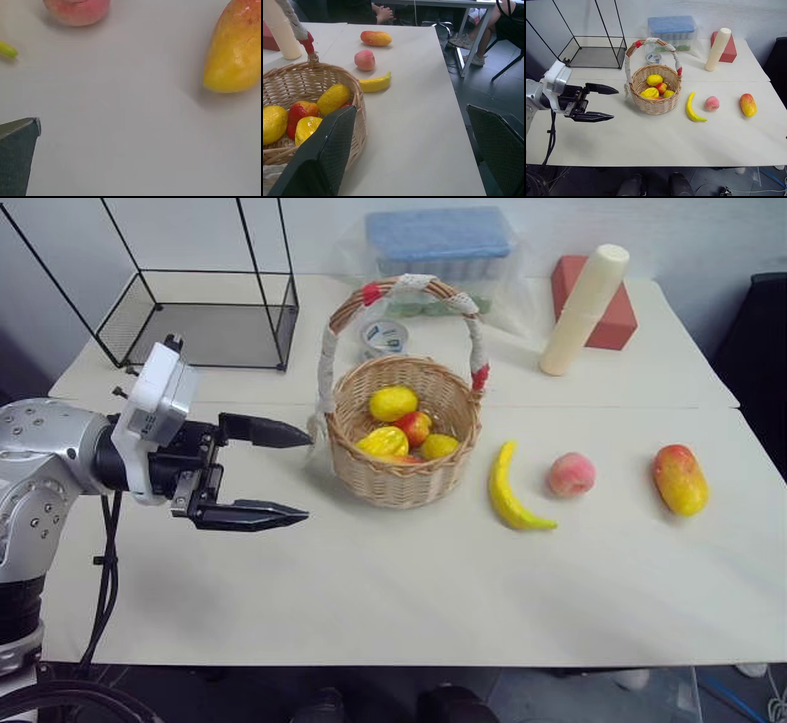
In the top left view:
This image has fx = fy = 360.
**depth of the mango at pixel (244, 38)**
263 mm

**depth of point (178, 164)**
257 mm

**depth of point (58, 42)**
324 mm

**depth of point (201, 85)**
292 mm

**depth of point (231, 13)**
279 mm

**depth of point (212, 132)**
269 mm

